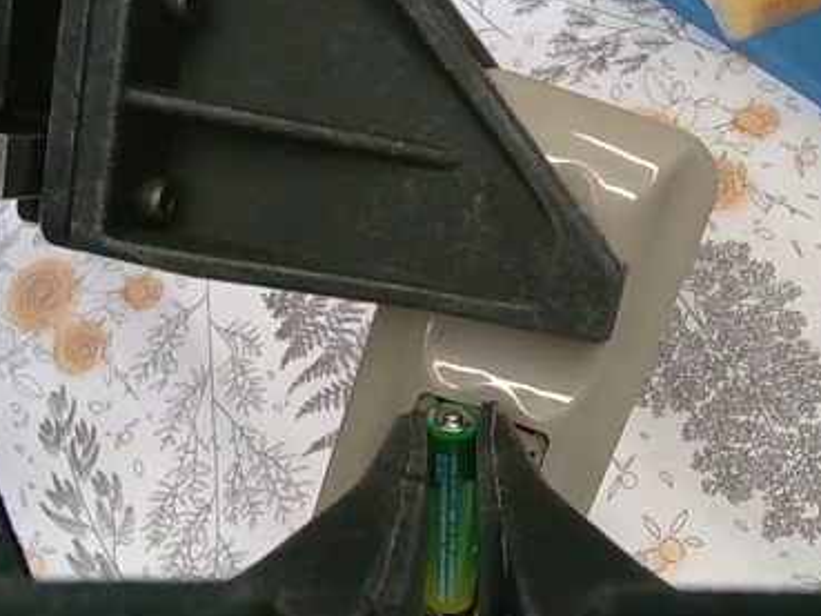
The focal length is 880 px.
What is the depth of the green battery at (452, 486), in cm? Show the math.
True size ≈ 3.5 cm
Opposite edges: (451, 614), (453, 403)
Size in the image = √((453 − 451)² + (614 − 403)²) = 211 px
Distance = focal length × true size / size in the image = 880 × 3.5 / 211 = 14.6 cm
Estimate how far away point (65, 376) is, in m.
0.416
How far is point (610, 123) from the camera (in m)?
0.141
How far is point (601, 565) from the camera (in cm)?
8.3
